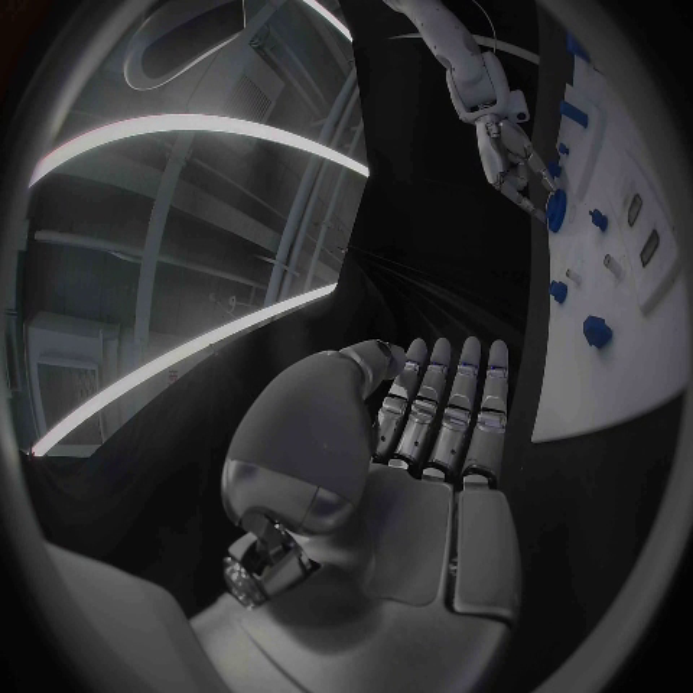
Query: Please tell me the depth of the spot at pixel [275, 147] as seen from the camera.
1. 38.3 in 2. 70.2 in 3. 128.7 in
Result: 2
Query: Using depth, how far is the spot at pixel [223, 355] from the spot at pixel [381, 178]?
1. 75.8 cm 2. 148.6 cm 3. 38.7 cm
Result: 2
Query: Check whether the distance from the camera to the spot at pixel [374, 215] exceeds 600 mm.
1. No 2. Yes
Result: 2
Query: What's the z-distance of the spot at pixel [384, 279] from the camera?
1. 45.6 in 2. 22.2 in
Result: 1
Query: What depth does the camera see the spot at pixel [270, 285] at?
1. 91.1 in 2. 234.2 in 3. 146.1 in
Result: 1
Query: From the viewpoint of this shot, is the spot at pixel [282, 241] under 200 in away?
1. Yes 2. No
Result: 1
